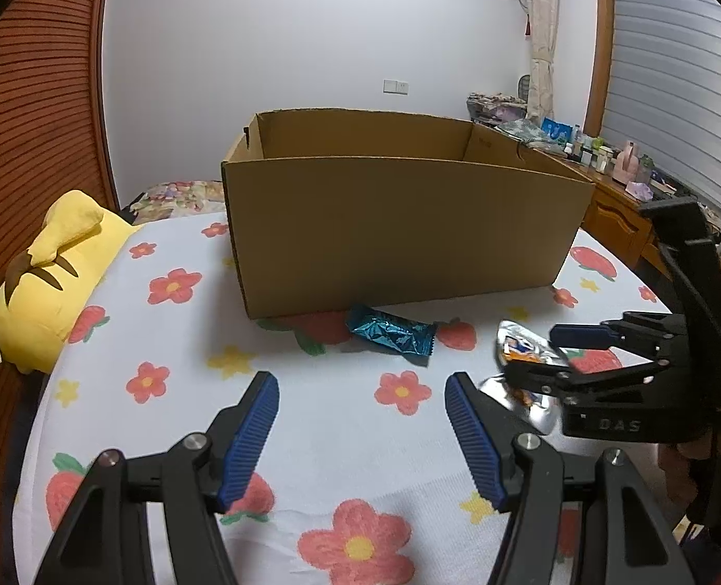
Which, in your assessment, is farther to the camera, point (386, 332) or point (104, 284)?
point (104, 284)

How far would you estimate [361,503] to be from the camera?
138mm

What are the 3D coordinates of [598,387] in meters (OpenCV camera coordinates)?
(0.122, 0.049, 0.125)

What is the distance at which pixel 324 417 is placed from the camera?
178mm

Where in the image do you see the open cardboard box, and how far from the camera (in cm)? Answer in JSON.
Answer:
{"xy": [397, 230], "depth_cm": 21.1}

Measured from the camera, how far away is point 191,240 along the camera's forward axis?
1.073 feet

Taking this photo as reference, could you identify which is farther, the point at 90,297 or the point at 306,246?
the point at 90,297

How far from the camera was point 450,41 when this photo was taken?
1.594 m

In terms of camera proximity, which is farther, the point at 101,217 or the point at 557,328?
the point at 101,217

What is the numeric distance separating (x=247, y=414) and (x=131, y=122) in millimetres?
2257

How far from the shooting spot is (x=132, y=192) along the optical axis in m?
1.710

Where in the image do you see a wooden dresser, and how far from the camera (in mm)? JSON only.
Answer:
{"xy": [615, 209], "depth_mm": 1028}

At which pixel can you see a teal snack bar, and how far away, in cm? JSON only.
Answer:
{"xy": [393, 334], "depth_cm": 21.9}

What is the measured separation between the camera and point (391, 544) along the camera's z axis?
0.120m

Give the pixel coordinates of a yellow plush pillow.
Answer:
(50, 272)

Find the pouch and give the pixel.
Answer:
[520, 352]

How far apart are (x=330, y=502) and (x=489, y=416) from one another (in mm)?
104

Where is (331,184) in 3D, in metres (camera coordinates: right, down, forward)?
(-0.017, -0.063, 0.178)

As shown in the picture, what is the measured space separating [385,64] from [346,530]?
219.8 centimetres

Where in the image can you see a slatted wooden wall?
(13, 105)

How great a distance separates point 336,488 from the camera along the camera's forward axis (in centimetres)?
14.4

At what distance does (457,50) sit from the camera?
164.5 cm

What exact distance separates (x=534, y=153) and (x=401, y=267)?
0.223 m
